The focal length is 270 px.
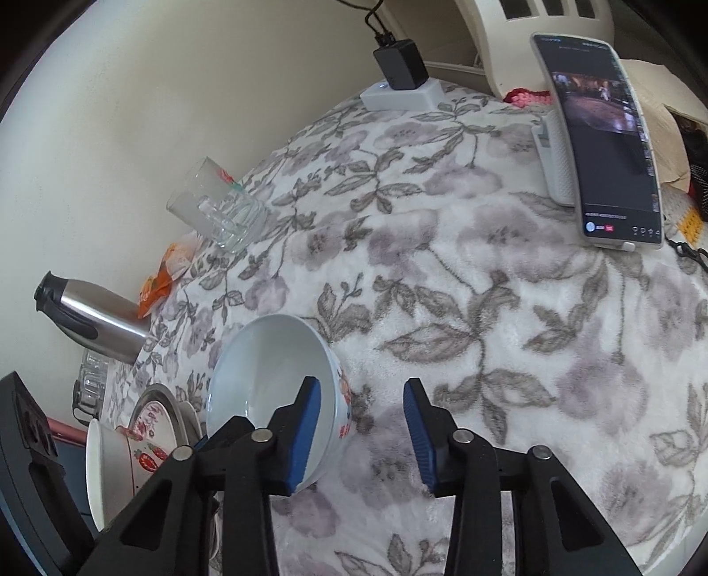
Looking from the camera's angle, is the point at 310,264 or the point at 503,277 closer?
the point at 503,277

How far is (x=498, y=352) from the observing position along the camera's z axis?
0.142m

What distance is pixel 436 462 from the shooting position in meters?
0.068

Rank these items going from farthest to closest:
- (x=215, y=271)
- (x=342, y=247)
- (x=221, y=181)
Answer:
1. (x=215, y=271)
2. (x=221, y=181)
3. (x=342, y=247)

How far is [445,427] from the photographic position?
81mm

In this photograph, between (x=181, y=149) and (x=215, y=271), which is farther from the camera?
(x=181, y=149)

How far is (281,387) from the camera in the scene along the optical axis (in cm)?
18.2

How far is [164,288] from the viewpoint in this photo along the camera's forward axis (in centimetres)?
39.6

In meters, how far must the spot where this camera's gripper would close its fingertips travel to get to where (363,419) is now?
0.050

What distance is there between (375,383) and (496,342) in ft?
0.264

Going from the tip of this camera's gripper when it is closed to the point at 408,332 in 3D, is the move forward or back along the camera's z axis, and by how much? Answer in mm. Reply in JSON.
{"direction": "forward", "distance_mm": 45}

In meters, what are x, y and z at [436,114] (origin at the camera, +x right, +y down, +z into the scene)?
(0.092, -0.237, 0.253)

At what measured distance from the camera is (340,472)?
159 millimetres

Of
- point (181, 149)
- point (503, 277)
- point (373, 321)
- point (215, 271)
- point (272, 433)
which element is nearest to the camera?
point (272, 433)

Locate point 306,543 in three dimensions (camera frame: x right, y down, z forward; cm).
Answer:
(-3.9, 17.1, 14.5)

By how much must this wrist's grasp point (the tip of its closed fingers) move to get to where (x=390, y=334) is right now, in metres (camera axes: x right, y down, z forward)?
(0.020, -0.022, 0.051)

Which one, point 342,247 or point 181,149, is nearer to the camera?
point 342,247

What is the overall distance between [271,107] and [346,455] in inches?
21.52

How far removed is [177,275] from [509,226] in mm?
469

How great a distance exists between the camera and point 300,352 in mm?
171

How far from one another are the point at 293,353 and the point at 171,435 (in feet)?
0.670

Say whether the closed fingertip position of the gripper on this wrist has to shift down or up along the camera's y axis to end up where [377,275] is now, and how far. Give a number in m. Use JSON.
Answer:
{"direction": "up", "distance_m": 0.064}

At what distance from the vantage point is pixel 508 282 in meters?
0.153

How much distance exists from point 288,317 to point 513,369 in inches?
5.32

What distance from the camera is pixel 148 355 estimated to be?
1.218 ft

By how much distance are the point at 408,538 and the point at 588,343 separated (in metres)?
0.158

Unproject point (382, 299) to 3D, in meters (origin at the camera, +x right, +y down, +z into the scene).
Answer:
(0.017, -0.009, 0.193)
